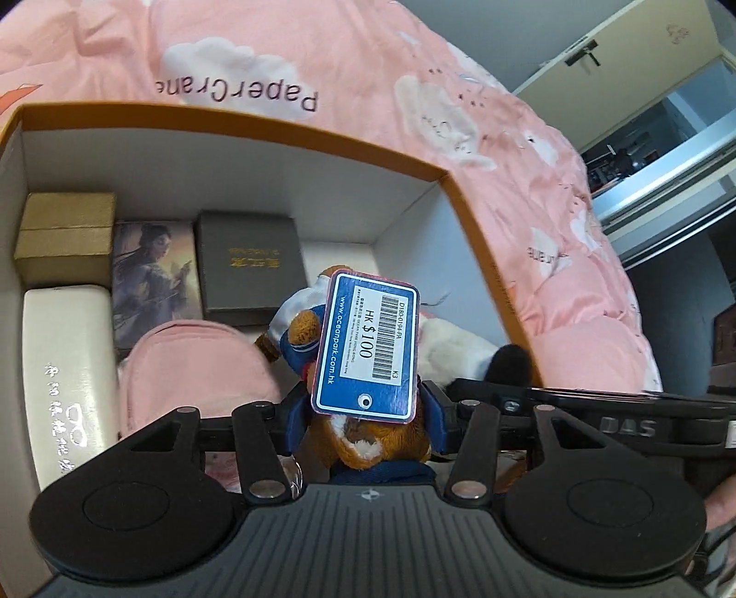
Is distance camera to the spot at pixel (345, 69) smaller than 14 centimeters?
no
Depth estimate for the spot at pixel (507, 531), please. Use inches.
about 1.9 inches
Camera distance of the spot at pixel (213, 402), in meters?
about 0.145 meters
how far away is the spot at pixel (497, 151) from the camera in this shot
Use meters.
about 0.583 meters
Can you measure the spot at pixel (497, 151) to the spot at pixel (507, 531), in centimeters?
about 67.4 centimeters
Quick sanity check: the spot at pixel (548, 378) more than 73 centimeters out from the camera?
no
